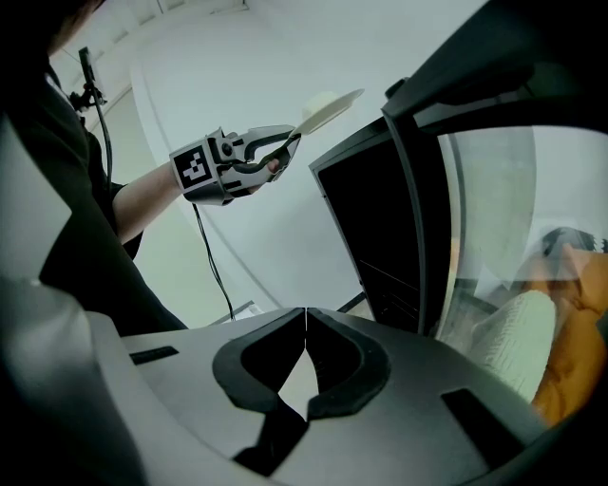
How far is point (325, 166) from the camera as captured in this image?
352 mm

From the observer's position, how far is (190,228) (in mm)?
722

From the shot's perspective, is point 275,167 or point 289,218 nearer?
point 275,167

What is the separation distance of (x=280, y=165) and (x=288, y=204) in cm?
57.2

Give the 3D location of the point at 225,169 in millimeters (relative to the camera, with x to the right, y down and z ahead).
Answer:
(-101, -90, 160)

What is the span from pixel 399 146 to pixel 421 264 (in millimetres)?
144

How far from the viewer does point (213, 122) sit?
53.7cm

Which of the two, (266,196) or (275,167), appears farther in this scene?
(266,196)

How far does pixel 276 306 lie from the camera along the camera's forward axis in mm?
919

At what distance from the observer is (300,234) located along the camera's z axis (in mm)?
822

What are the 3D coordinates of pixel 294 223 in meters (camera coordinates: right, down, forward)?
(-0.054, -0.088, 0.794)

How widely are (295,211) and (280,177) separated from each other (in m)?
0.199

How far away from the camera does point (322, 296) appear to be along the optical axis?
3.279ft

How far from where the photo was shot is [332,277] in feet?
3.187

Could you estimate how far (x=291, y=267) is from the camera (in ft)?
2.835

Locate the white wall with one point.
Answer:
(237, 56)

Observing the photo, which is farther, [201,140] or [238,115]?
[238,115]

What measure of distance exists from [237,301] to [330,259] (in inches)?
29.19

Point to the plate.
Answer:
[327, 108]
